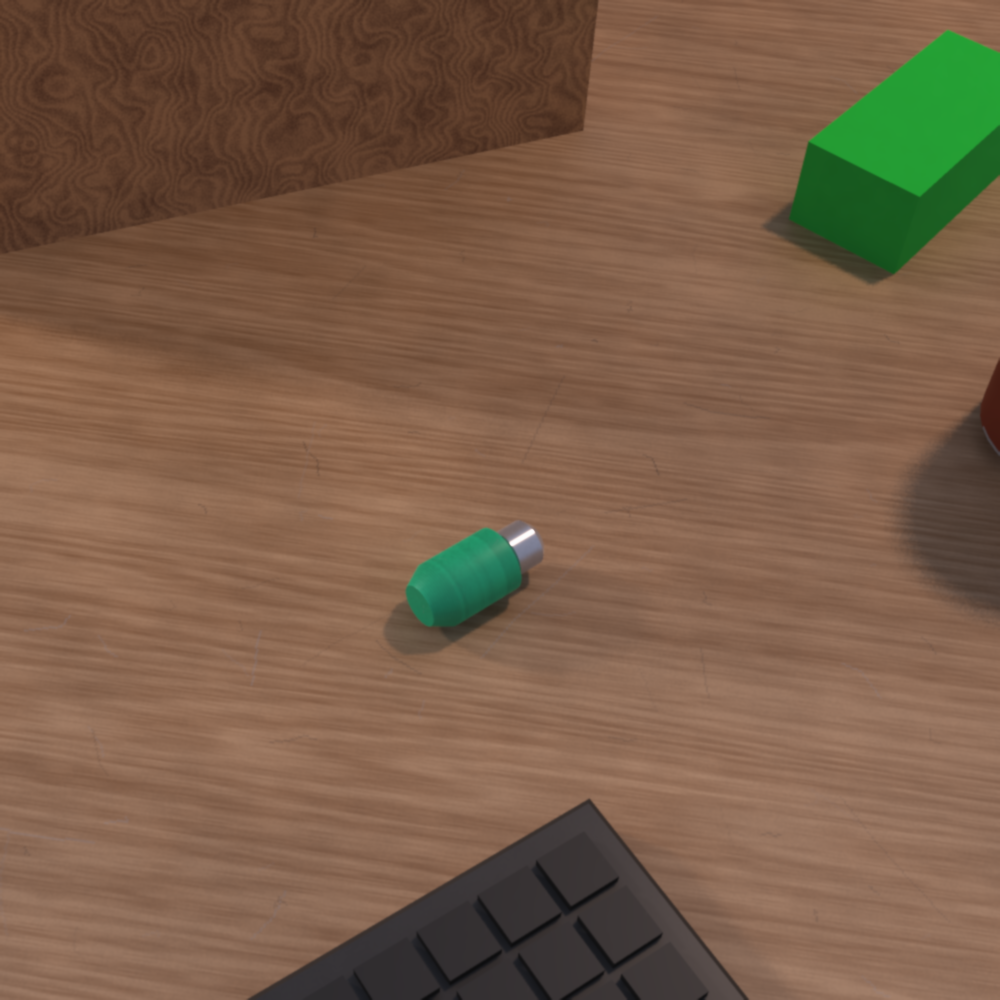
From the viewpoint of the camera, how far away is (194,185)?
0.598 m

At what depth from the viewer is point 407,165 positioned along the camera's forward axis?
2.081 feet

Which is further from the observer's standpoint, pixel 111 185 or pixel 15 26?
pixel 111 185

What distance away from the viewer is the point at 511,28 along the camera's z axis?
0.606 metres

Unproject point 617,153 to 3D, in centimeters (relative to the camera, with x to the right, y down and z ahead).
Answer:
(5.0, -14.8, 65.0)

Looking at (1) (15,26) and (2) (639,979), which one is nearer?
(2) (639,979)

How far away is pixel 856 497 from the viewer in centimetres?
52.7

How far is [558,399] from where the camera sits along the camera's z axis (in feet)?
1.807

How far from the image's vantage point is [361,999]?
1.264 ft

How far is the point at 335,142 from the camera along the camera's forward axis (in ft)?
2.005

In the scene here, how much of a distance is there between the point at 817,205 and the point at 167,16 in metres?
0.262

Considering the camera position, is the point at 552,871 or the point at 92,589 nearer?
the point at 552,871

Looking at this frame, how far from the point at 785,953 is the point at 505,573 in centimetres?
13.9

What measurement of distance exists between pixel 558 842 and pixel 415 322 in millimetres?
229

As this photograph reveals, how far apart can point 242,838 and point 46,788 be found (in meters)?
0.059

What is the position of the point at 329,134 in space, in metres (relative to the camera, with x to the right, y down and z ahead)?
(-0.068, -0.145, 0.607)

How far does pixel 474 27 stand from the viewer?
59.8 cm

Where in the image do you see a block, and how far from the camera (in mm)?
(905,155), 596 mm
